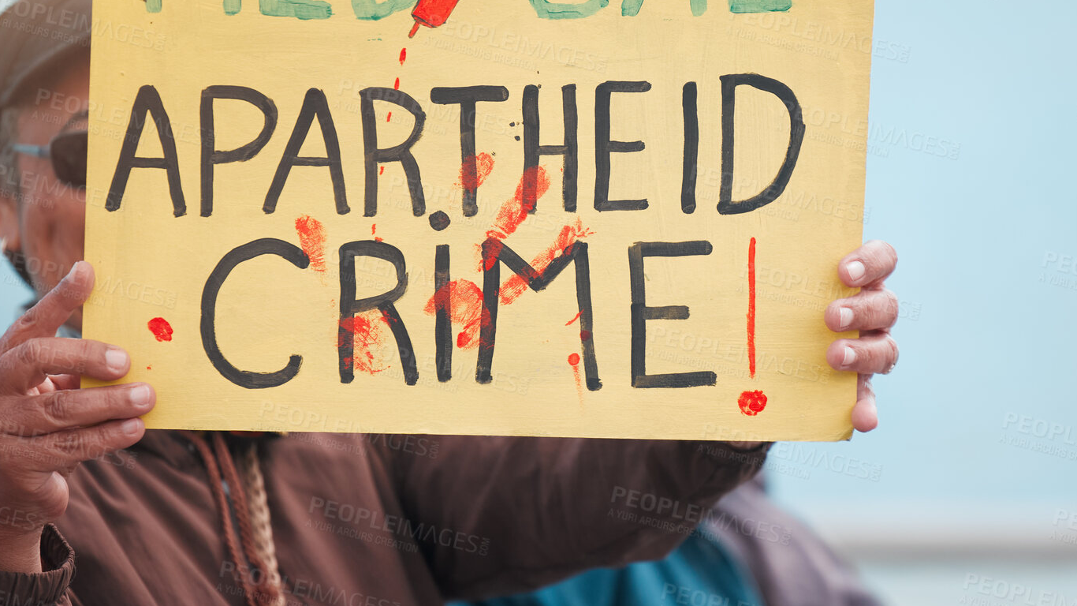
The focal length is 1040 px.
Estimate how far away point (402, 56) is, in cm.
62.7
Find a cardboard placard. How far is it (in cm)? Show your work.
Position in the image: (477, 152)
Opposite edges: (90, 136), (863, 170)
Size in pixels = sqrt((863 - 90)^2 + (170 - 136)^2) = 774 px
Physical size: about 46.4 cm
Depth = focal length * physical size / size in pixels = 1040 * 46.4 / 774 = 62.3 cm
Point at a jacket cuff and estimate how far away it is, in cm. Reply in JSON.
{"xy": [3, 579], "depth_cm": 54.3}
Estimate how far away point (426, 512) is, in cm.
87.7
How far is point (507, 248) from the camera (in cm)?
62.6
